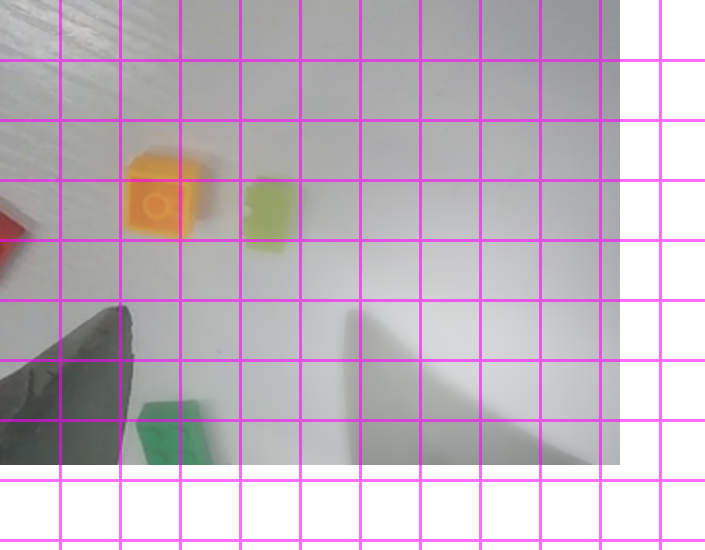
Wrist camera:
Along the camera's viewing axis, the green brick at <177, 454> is 8.5 inches out.
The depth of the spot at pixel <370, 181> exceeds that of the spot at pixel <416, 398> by 3.4 inches.
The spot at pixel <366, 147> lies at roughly 7.1 inches from the camera.
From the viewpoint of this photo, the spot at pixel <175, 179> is 7.0 inches away.
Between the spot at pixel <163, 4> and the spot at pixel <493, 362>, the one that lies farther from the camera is the spot at pixel <493, 362>.
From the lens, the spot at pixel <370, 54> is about 6.7 inches away.
